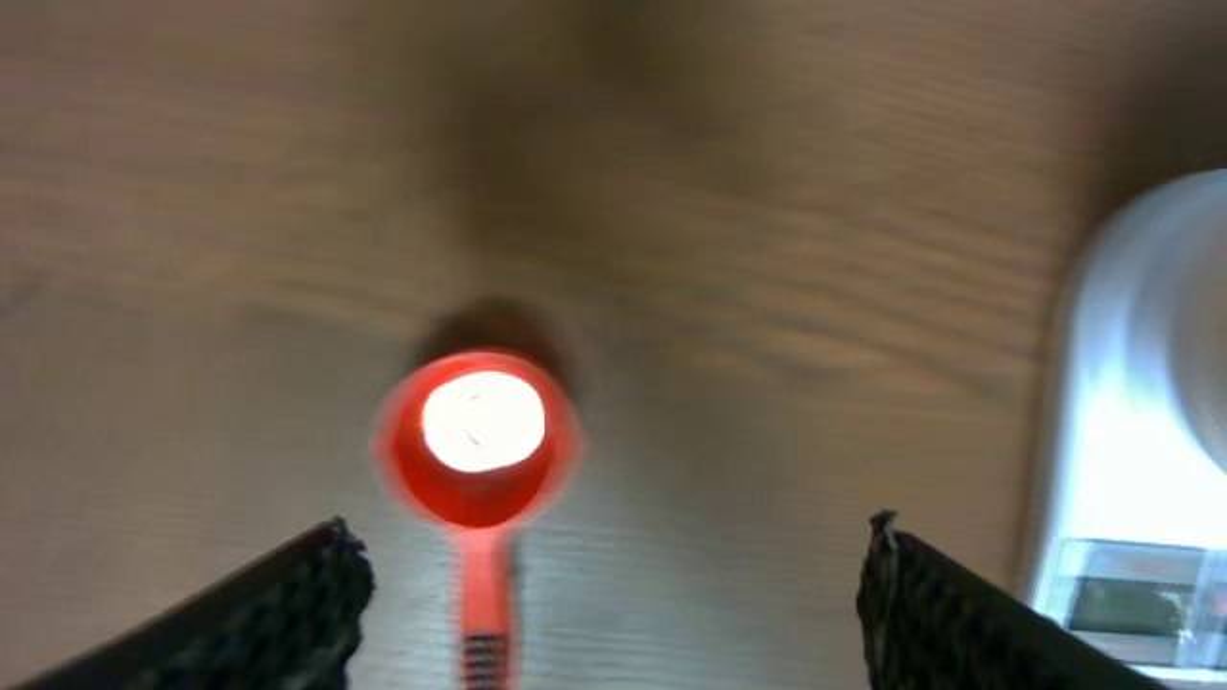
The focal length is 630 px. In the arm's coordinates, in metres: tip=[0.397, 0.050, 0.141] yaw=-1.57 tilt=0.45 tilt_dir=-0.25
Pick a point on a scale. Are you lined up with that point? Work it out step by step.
Scale: pixel (1126, 572)
Where the gripper would land: (569, 427)
Gap right in the picture: about 0.224 m
Gap up in the picture: about -0.057 m
Picture right, in the arm's axes = (cos(yaw), sin(yaw)) = (cos(-1.57), sin(-1.57)) = (0.001, -1.000)
Picture up, in the arm's axes = (-sin(yaw), cos(yaw)) = (1.000, 0.001)
Move = gap right * picture right + gap up * picture up = 0.224 * (0.001, -1.000) + (-0.057) * (1.000, 0.001) = (-0.057, -0.224) m
Goal = tip + move = (0.397, 0.050) + (-0.057, -0.224) = (0.340, -0.174) m
Length of the move = sqrt((-0.057)^2 + (-0.224)^2) = 0.231 m
Lined up (within 0.02 m)? 0.231 >= 0.02, so no
